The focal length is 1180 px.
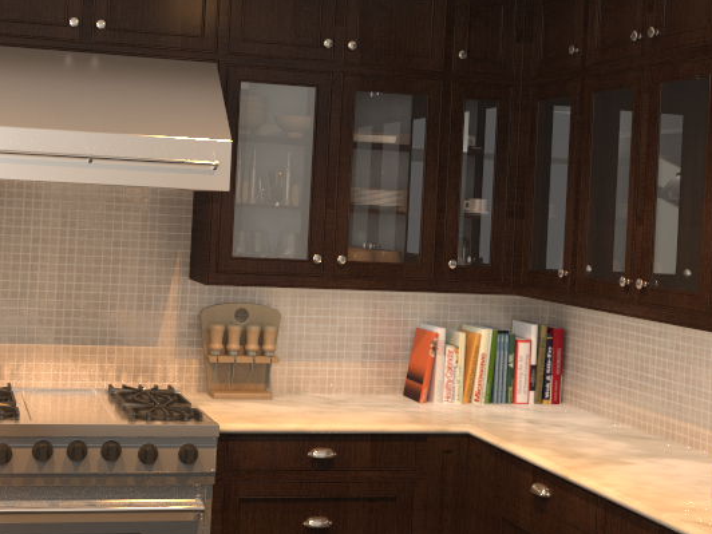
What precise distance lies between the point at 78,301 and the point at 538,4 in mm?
2040

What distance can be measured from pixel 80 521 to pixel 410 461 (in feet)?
3.72

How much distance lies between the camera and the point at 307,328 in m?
4.61

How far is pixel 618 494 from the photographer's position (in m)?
3.31

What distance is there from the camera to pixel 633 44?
3.86 m

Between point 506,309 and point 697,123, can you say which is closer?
point 697,123

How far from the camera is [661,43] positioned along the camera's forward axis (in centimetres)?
371

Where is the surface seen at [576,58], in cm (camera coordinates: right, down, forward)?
(76, -73, 419)

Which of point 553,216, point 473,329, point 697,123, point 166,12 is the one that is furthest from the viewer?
point 473,329

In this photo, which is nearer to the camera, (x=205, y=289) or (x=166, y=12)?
(x=166, y=12)

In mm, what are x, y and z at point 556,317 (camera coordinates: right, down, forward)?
(799, 200, 4892)

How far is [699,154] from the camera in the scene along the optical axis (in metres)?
3.54

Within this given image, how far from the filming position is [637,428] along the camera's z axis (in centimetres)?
433

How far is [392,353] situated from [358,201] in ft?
2.35

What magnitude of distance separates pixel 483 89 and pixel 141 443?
6.03 ft

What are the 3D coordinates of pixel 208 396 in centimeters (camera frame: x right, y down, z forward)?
(-55, 48, 440)

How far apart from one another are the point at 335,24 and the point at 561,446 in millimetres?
1659

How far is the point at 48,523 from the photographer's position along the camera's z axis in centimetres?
372

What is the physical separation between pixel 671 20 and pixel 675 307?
871mm

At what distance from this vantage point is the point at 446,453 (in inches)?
164

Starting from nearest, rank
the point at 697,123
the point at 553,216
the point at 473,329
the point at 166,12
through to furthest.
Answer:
the point at 697,123
the point at 166,12
the point at 553,216
the point at 473,329

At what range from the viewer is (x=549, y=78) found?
14.3 feet

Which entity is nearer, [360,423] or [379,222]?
[360,423]
